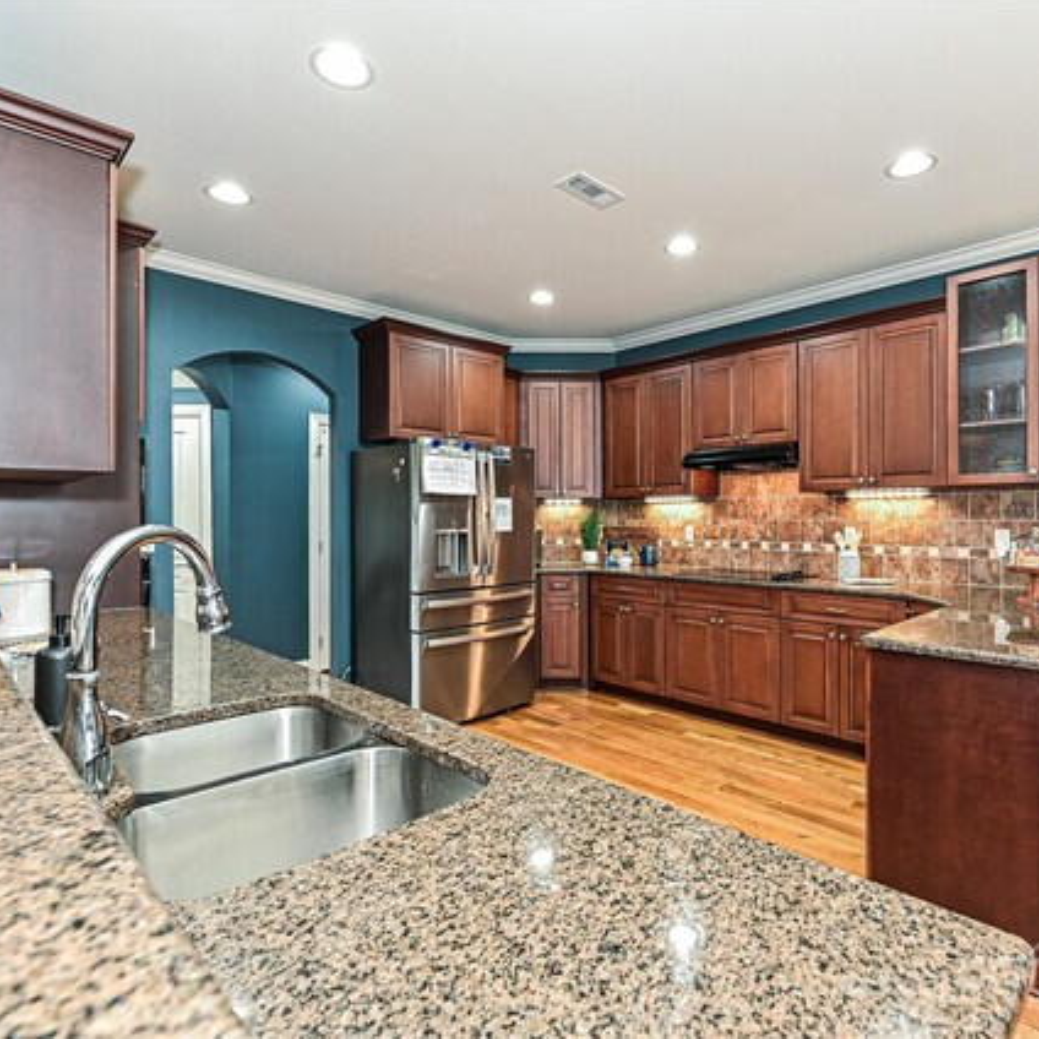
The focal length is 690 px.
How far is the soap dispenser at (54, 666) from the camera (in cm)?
107.4
